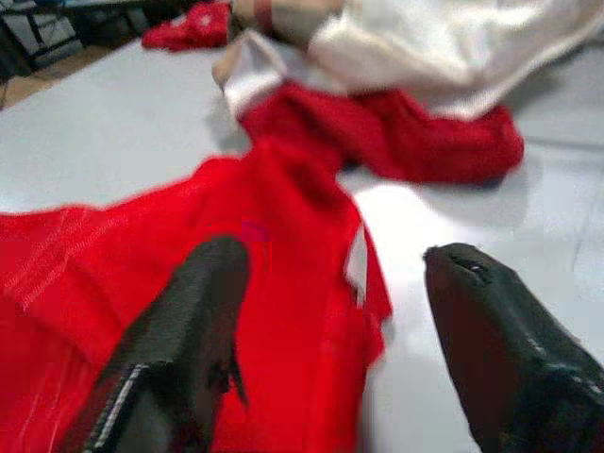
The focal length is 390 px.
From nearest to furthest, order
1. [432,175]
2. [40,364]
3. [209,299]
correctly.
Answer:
[209,299] → [40,364] → [432,175]

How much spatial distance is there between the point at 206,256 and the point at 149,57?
58.1 cm

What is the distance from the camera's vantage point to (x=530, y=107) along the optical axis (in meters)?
0.262

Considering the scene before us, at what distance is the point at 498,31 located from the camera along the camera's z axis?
24.3 cm

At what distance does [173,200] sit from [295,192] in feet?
0.224

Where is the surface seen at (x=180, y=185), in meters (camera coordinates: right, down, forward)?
(-0.071, -0.023, 0.215)

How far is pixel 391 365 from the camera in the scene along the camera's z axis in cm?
15.1

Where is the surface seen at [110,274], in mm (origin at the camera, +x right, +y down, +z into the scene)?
(-84, 20, 165)

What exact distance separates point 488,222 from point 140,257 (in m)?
0.170

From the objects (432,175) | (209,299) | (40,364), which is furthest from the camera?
(432,175)

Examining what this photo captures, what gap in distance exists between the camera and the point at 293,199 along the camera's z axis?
0.588ft

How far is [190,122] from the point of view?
0.363m

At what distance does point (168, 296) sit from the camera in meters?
0.070

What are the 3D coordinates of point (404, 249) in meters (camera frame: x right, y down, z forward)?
(0.049, 0.012, 0.194)

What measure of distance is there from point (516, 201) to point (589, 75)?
15.0 cm

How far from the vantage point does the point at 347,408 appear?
121 millimetres

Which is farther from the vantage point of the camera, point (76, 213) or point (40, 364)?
point (76, 213)

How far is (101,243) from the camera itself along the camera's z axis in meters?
0.175

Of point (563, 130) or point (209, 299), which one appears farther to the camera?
point (563, 130)

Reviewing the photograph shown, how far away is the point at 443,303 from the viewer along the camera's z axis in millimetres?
90

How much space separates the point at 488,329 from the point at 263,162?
0.465 feet

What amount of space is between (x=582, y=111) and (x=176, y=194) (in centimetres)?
25.7
